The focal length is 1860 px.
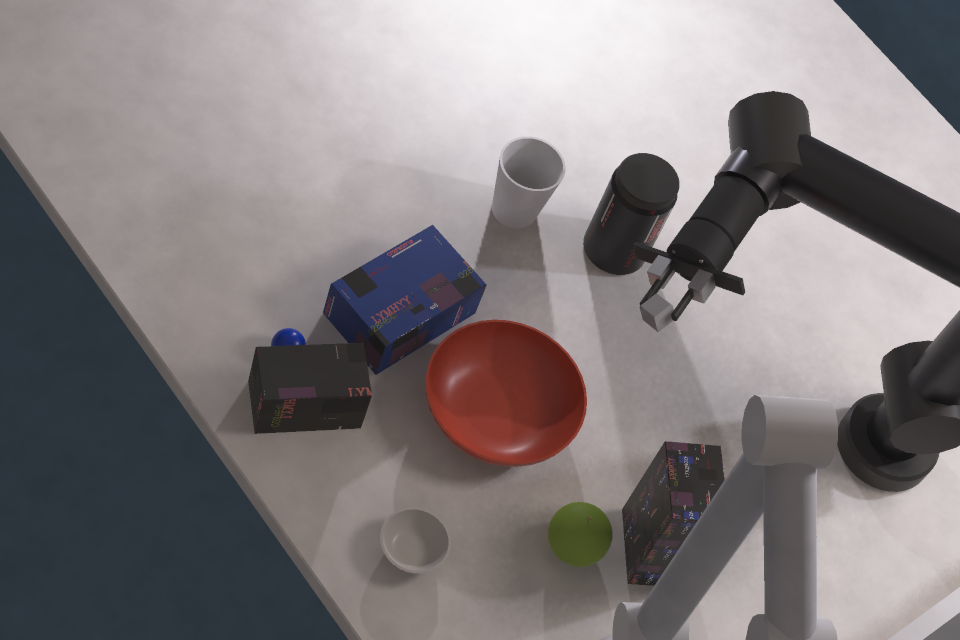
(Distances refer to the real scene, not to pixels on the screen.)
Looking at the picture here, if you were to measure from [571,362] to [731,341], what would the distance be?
0.24 m

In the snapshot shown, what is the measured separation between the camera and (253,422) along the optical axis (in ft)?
6.82

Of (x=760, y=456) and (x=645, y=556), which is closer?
(x=760, y=456)

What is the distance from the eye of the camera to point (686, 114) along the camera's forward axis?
8.083 feet

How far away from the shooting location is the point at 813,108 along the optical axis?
8.264ft

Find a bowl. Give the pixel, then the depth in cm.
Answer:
(505, 393), 216.9 cm

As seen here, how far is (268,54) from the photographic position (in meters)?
2.37

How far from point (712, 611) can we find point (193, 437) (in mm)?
1249

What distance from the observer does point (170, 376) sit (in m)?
2.10

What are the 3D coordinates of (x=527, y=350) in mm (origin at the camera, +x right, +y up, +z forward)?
(56, -36, 2182)

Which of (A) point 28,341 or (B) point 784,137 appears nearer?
(B) point 784,137

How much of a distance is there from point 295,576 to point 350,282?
3.231 ft

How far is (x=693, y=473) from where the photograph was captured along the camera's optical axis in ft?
6.47

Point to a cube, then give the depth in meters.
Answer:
[657,312], 1.976 meters

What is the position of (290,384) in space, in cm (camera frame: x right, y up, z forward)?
(-20.6, -7.0, 202.8)

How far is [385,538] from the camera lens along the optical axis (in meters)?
2.02

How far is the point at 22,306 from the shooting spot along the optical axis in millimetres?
3144

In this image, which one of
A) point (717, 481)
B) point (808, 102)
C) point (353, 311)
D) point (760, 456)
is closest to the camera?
point (760, 456)

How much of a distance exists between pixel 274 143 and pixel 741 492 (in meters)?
0.90
